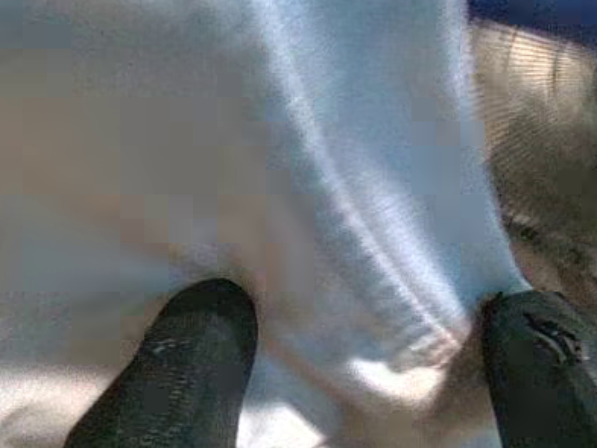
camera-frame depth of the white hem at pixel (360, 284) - 0.09 m
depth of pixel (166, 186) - 0.09 m
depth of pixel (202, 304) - 0.09 m
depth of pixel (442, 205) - 0.08 m
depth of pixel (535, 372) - 0.07 m
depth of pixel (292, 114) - 0.07 m
